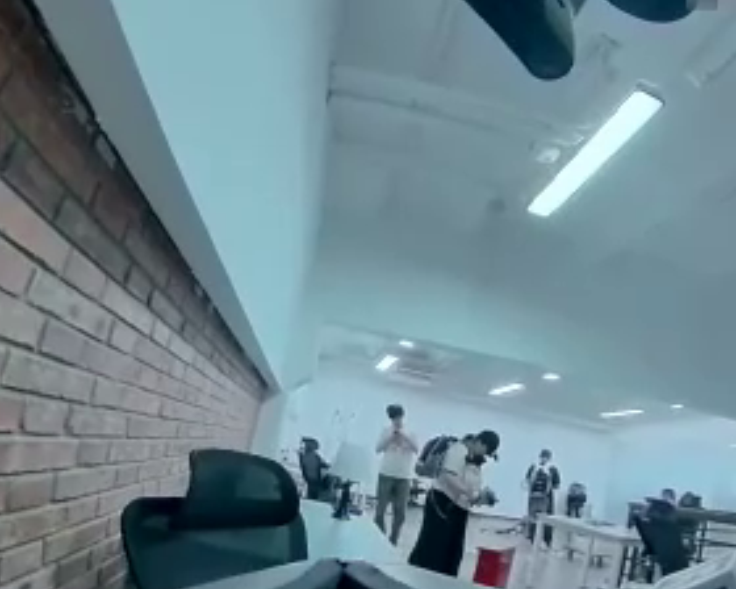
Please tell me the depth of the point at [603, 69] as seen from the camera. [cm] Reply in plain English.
Measured from the camera, the point at [603, 69] is 165 cm away.
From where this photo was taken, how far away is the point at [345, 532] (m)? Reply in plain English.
The point at [345, 532] has a depth from the camera of 1.40 m.
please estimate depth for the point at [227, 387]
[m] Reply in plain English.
The depth of the point at [227, 387] is 1.71 m.
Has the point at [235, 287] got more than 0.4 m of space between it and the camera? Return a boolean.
True
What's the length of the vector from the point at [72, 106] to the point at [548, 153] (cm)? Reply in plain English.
The real-world distance between the point at [72, 106] and the point at [548, 153] is approximately 226 cm.
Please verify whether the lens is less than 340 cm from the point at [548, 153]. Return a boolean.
True
